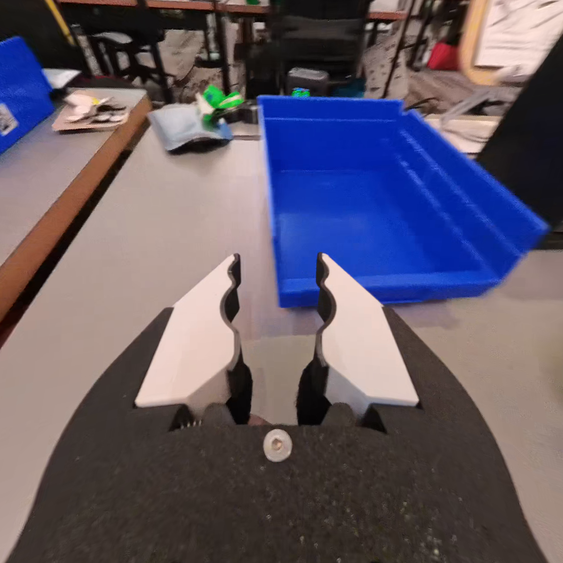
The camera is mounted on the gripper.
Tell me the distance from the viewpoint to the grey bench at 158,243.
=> Roughly 291mm
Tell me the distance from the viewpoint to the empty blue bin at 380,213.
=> Roughly 343mm
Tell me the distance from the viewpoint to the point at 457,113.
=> Roughly 486mm
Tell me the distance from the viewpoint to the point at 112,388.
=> Roughly 64mm
